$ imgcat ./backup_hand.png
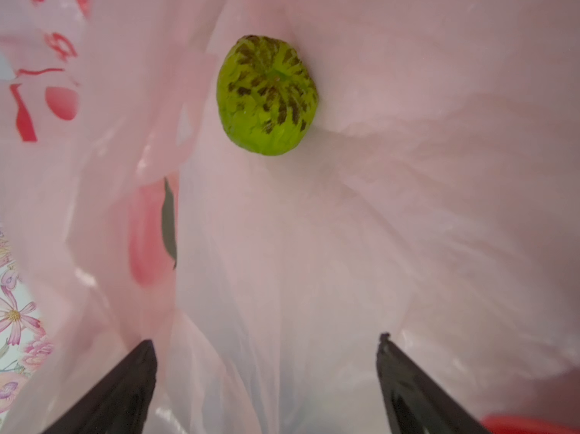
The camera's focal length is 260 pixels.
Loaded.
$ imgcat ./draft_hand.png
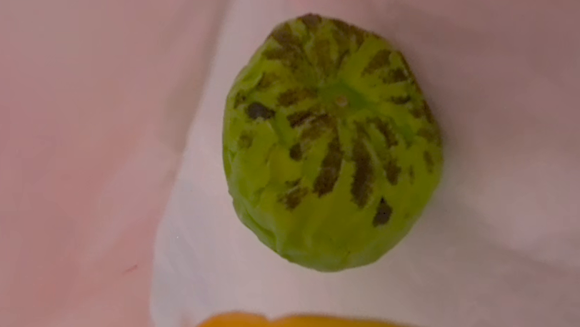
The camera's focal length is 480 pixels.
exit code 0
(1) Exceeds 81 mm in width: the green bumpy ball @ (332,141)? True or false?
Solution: false
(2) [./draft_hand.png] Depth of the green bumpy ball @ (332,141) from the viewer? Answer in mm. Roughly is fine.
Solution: 120 mm or so.
